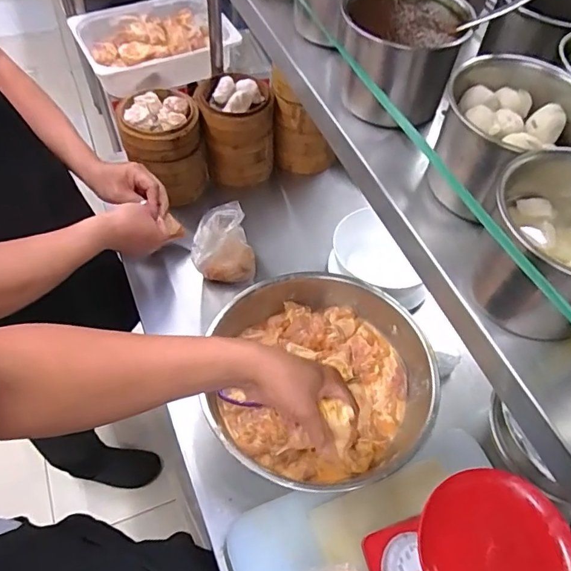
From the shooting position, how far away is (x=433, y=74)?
1.537 feet

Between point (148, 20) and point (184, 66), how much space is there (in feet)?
0.688

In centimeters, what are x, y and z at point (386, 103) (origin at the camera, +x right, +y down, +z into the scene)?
(9.0, -16.0, 44.0)

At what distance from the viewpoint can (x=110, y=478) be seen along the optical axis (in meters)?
1.483

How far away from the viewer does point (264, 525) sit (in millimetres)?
631

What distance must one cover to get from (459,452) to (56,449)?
1.253 m

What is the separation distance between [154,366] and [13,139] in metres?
0.470

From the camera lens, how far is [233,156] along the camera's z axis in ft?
3.269

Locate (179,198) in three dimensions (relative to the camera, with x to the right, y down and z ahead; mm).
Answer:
(-208, -170, 974)

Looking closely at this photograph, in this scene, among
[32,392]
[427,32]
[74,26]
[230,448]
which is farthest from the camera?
[74,26]

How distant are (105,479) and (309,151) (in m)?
1.163

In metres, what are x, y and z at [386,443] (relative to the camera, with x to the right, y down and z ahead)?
(0.146, 0.229, 0.682)

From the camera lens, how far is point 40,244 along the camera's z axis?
0.691 meters

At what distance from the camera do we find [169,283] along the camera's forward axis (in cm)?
89.9

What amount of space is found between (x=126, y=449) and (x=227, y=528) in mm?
981

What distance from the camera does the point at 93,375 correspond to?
439 mm

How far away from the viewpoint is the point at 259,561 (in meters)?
0.609

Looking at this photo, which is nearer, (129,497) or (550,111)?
(550,111)

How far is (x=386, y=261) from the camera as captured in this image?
916 millimetres

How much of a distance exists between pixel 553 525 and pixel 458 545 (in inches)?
4.43

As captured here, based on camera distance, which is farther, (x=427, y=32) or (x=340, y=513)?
(x=340, y=513)

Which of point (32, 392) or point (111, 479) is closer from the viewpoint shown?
point (32, 392)

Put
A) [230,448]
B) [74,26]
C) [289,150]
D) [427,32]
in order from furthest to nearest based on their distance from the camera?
[74,26] → [289,150] → [230,448] → [427,32]
